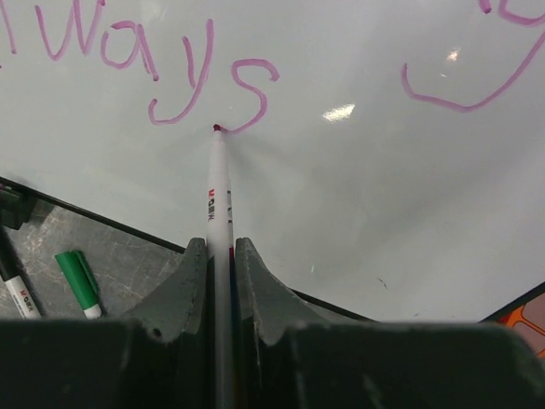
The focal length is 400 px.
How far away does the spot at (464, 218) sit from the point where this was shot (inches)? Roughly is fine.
8
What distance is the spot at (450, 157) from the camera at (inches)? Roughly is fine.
7
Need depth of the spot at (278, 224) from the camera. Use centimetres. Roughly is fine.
22
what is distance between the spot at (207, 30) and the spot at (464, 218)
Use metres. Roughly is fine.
0.15
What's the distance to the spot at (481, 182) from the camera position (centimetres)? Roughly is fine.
19
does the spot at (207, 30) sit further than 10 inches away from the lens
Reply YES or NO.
NO.
